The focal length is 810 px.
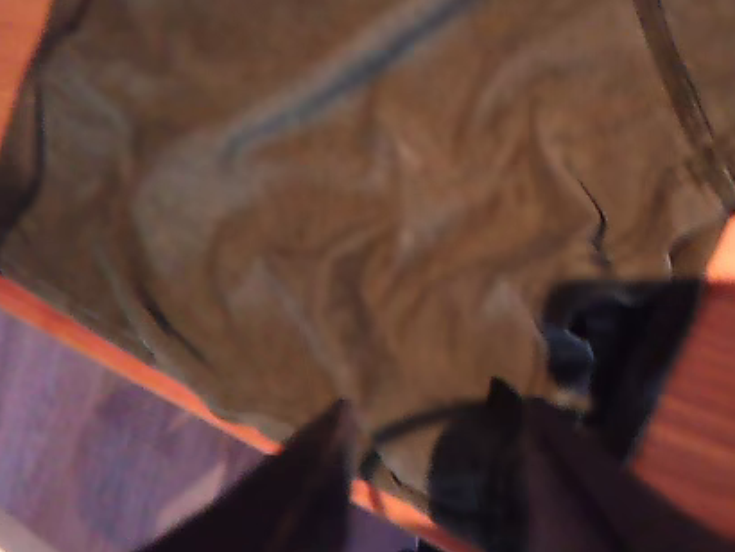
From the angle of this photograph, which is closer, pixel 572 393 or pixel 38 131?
pixel 572 393

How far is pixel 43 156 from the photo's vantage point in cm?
35.1

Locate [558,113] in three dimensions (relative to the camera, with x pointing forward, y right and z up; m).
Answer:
(0.216, 0.051, 0.044)

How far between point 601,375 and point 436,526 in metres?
0.07

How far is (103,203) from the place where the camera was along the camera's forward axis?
12.76 inches

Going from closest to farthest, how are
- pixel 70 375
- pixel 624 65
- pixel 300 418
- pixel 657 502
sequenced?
pixel 657 502
pixel 624 65
pixel 300 418
pixel 70 375

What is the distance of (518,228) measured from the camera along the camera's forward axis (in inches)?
8.64

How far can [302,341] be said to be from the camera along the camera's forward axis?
25.9 cm

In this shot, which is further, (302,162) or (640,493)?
(302,162)

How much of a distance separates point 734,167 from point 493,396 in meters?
0.09

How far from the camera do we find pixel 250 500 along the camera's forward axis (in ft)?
0.32

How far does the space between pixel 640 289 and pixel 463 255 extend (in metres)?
0.05

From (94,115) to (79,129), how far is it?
0.01m

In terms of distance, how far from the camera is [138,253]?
12.15 inches

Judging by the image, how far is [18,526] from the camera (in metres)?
0.35

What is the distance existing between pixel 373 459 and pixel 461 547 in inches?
1.39

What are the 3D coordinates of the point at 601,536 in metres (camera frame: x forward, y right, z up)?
(0.090, 0.026, -0.029)

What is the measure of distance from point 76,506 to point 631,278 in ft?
4.80

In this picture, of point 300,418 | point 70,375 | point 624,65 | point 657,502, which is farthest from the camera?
point 70,375

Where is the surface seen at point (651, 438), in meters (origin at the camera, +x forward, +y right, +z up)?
(0.196, 0.069, -0.040)

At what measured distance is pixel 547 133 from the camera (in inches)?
8.55

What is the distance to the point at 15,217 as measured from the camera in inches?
14.14

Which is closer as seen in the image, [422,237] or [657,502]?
[657,502]
